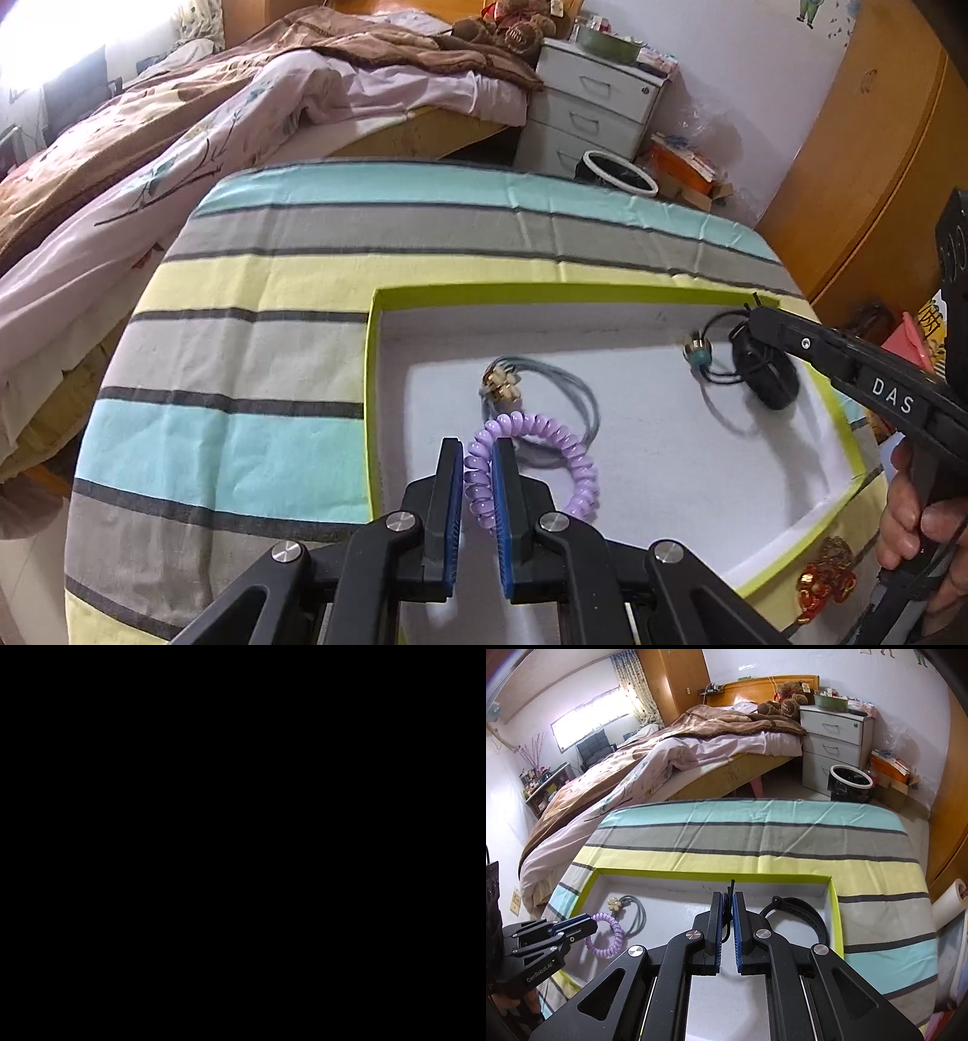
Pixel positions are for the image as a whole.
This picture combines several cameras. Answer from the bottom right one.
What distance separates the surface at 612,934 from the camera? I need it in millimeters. 172 millimeters.
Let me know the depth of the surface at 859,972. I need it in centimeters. 10.1 centimeters.
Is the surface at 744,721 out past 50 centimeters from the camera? Yes.
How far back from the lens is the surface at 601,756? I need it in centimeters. 180.4 centimeters.
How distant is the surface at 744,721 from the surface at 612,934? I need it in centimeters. 125.2 centimeters.
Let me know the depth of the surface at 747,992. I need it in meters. 0.118 meters.
